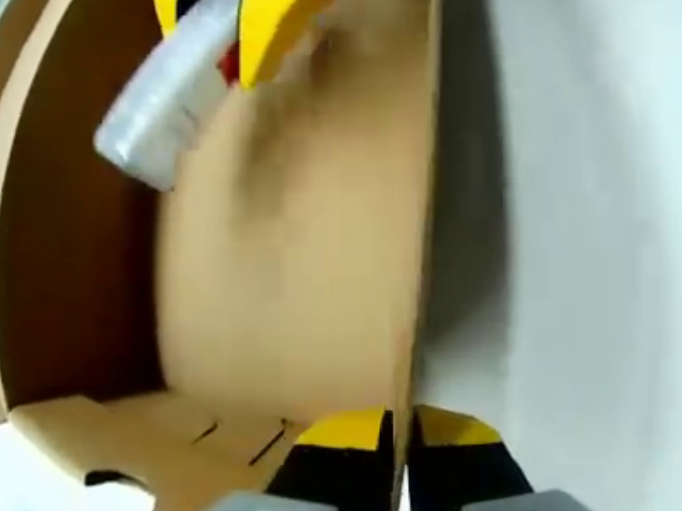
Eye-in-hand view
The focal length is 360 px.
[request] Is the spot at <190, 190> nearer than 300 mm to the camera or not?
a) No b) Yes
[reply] b
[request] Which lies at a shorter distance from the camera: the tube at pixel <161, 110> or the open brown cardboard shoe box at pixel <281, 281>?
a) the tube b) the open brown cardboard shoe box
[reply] a
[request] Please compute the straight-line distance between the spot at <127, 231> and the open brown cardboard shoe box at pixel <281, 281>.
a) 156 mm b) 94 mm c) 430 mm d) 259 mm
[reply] b
